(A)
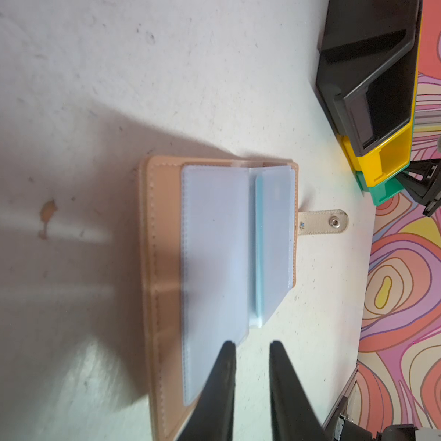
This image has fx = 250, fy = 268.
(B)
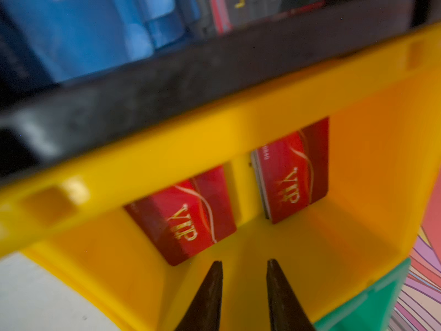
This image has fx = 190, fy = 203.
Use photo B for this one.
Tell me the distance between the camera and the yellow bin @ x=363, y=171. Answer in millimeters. 114
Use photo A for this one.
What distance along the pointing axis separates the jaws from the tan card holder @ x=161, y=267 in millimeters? 11
